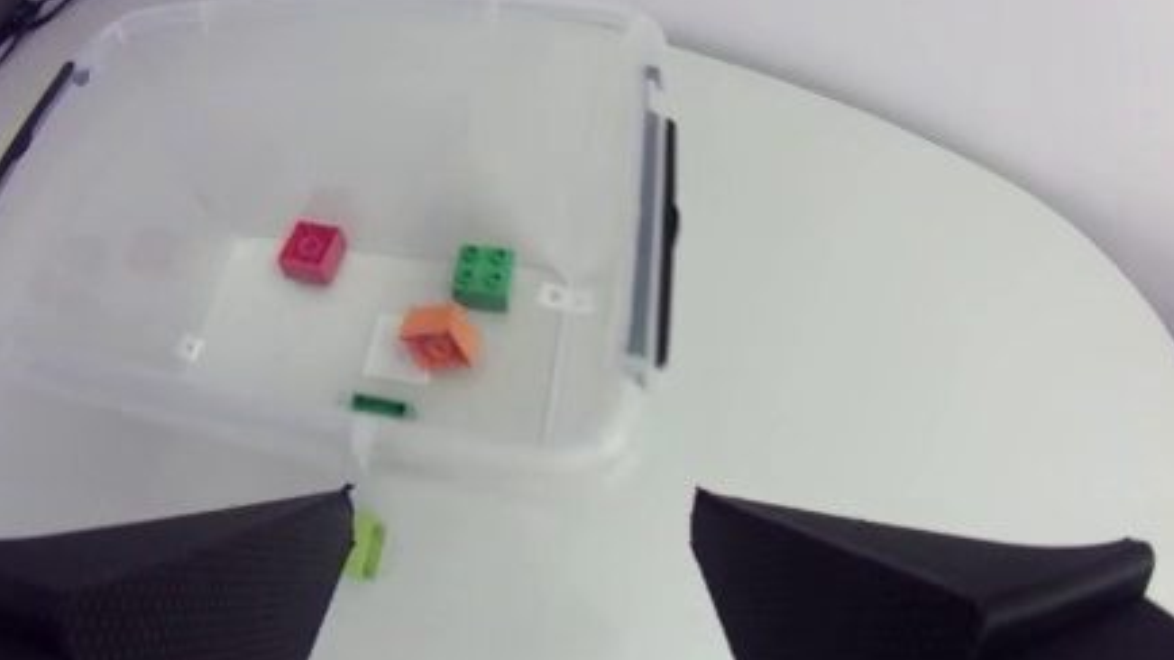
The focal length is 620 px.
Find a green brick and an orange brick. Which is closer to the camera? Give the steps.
Green brick: pixel (485, 261), depth ≈ 35.1 cm
Orange brick: pixel (436, 334), depth ≈ 31.5 cm
Comparison: 31.5 < 35.1
Closer: orange brick
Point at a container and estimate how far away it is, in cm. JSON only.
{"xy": [431, 120], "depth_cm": 28.2}
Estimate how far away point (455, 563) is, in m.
0.302
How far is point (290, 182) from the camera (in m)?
0.331
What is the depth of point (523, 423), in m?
0.333
